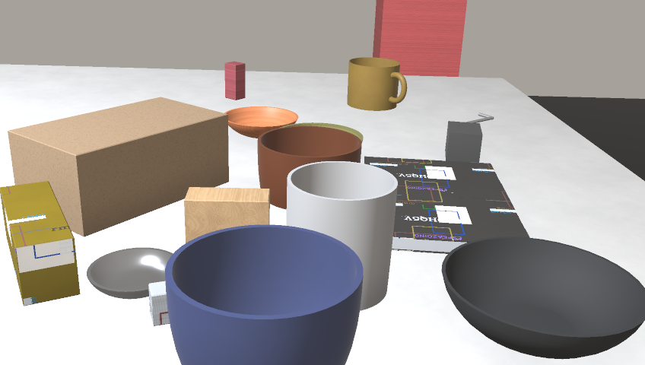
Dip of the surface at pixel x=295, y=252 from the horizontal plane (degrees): 88
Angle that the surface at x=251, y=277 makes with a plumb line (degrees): 8
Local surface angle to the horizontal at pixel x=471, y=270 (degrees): 53
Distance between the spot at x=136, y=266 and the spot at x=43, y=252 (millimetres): 88
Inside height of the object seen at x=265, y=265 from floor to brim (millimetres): 86
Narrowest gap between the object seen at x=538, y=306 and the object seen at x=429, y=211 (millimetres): 56
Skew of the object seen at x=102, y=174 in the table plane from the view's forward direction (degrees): 36
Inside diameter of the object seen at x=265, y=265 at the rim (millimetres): 119
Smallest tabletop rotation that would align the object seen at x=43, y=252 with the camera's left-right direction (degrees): 61
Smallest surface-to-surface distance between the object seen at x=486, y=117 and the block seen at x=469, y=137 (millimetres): 134
